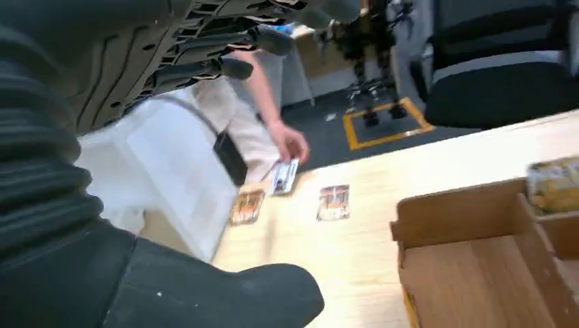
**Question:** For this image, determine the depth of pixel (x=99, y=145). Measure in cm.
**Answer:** 34.1

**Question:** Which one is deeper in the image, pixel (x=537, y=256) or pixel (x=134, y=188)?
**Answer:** pixel (x=134, y=188)

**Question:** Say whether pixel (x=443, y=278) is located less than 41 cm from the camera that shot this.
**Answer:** Yep

